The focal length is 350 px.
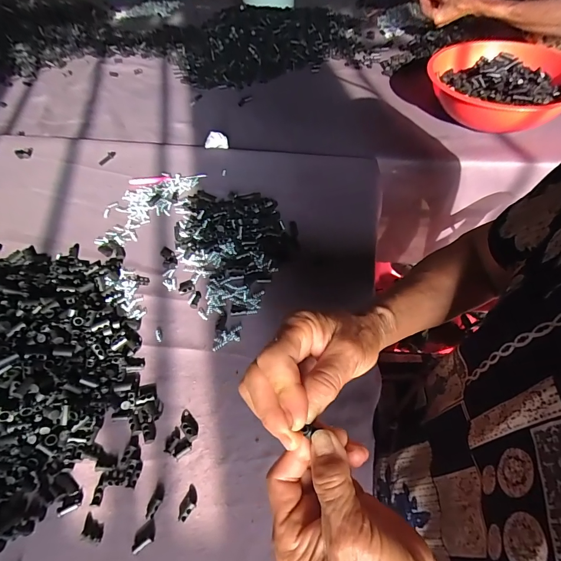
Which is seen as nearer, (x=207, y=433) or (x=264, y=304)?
(x=207, y=433)

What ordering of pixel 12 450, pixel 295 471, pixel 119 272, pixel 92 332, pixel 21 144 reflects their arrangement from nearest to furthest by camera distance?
pixel 295 471, pixel 12 450, pixel 92 332, pixel 119 272, pixel 21 144

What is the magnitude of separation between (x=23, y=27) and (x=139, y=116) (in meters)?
0.504

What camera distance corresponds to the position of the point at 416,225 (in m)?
0.692

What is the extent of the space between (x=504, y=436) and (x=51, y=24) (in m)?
1.253

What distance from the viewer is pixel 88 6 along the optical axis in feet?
3.527

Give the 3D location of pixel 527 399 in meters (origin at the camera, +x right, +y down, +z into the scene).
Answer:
(0.149, 0.072, 0.204)

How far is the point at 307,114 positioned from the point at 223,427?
606 millimetres

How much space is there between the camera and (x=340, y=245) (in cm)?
45.6

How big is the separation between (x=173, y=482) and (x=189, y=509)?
0.028 meters

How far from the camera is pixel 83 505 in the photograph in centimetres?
29.2

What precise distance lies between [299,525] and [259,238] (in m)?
0.338

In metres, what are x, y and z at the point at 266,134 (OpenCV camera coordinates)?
(-0.024, -0.266, 0.651)

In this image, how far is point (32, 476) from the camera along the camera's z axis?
0.301 m

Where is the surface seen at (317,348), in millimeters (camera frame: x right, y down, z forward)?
(25, 46, 232)

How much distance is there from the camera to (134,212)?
1.696 ft

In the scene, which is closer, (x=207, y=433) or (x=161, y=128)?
(x=207, y=433)

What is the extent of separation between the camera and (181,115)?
0.708 m

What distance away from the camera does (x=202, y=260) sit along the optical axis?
17.80 inches

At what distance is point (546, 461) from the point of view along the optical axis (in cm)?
18.4

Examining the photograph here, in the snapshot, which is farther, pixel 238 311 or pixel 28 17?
pixel 28 17

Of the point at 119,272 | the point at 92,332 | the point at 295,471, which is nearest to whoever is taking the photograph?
the point at 295,471

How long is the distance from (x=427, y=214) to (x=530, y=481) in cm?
55.0
